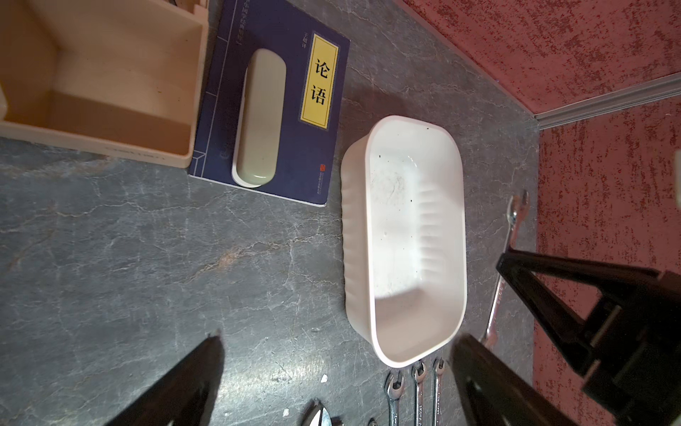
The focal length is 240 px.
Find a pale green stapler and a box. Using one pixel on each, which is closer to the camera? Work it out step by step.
Pale green stapler: pixel (258, 117), depth ~ 19.0 cm
Box: pixel (405, 240), depth ~ 34.7 cm
Compare the depths: 19.0 < 34.7
Closer to the camera: pale green stapler
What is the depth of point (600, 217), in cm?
56.4
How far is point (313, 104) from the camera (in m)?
0.26
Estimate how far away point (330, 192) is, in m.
0.28
